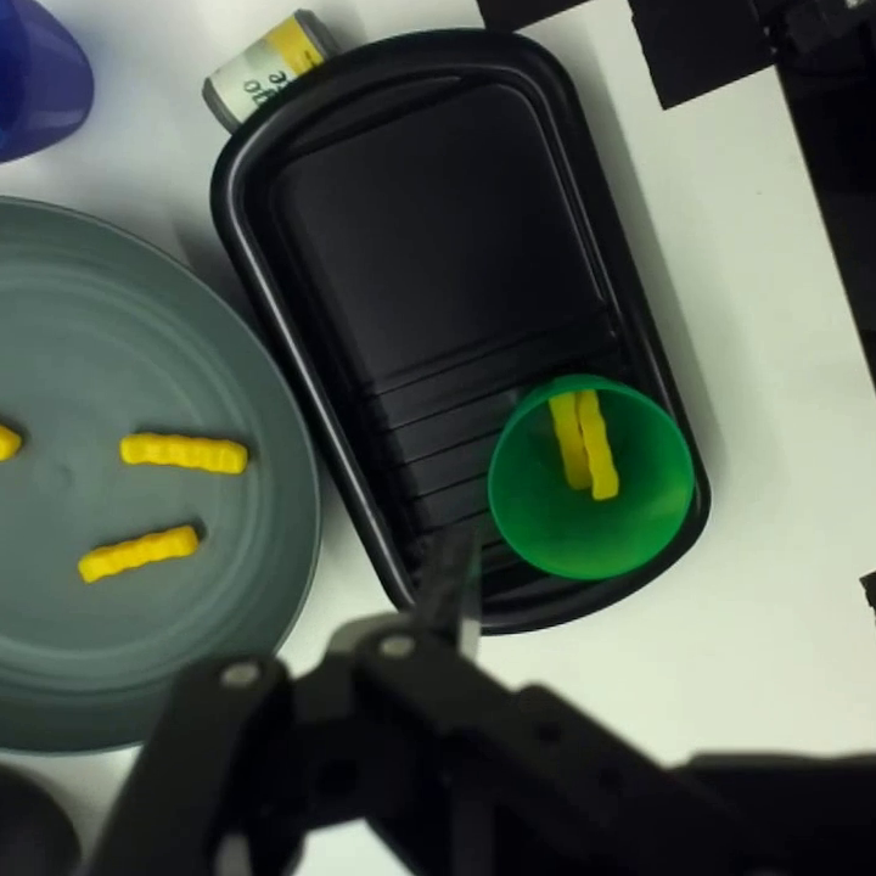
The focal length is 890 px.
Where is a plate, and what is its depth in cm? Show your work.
Location: (34, 499)
Endpoints: (41, 203), (41, 752)
Apparent size = 752 − 203 = 549 px
Real size ≈ 25.1 cm
Depth = focal length × real size ÷ apparent size = 890 × 25.1 ÷ 549 = 40.7 cm
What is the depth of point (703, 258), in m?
0.400
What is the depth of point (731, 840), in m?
0.074
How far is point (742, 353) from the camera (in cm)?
41.1
